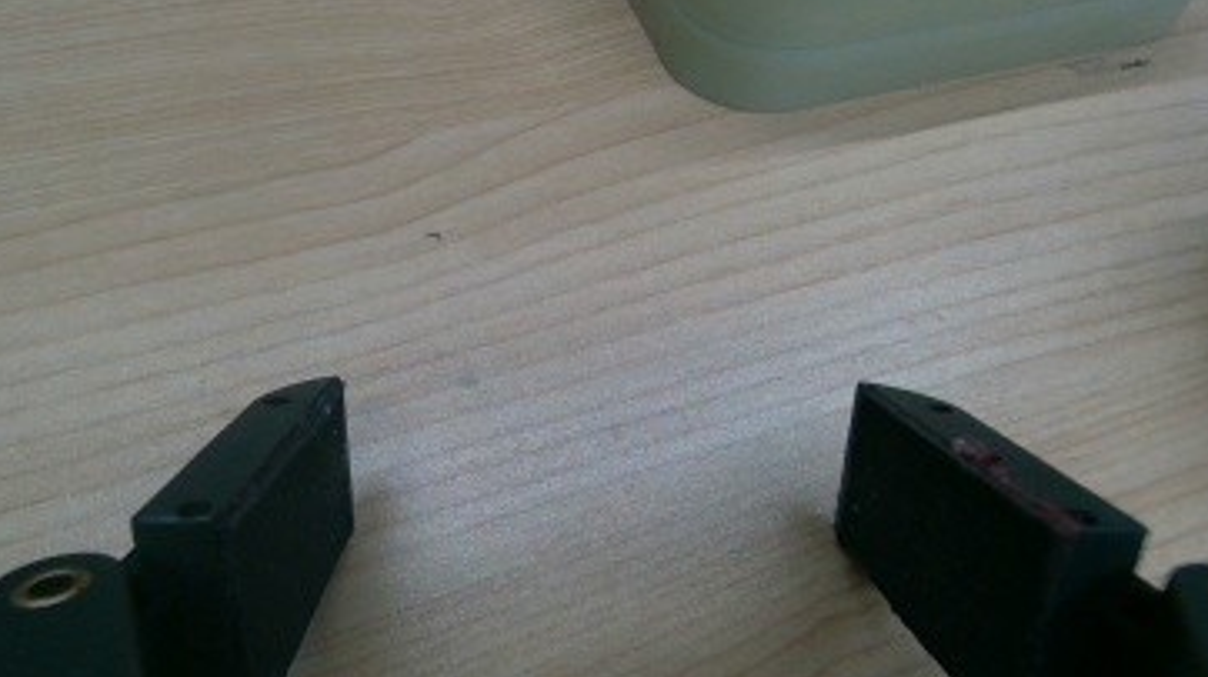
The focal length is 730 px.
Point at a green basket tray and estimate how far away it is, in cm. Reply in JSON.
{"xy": [902, 38], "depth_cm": 13.7}
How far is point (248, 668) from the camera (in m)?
0.07
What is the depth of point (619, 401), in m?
0.12
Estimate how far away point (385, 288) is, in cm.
12.5
